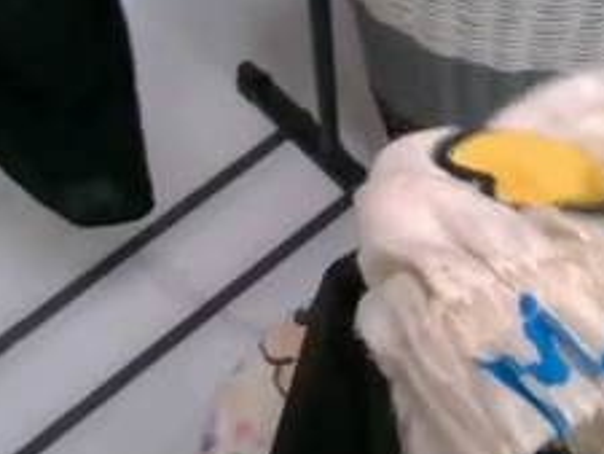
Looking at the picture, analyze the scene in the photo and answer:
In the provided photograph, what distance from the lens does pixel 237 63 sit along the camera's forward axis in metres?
1.303

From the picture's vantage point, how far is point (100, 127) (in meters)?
0.722

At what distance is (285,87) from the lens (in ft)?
4.195

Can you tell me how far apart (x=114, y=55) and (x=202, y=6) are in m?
0.714

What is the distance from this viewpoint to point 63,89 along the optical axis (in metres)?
0.663

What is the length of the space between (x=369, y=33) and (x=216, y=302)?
389 millimetres

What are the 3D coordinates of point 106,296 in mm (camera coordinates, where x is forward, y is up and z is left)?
(1128, -92, 255)

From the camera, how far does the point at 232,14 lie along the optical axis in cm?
134.2

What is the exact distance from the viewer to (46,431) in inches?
40.60

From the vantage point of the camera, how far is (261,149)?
1225 mm

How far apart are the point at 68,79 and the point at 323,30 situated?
392mm

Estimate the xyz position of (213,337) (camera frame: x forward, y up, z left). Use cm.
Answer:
(109.1, -14.0, 11.3)

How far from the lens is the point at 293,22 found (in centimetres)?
133.2

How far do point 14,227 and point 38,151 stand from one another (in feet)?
1.583

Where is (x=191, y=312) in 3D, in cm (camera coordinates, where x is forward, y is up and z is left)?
(111.0, -11.1, 14.2)

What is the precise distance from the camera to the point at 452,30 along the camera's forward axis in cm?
83.6
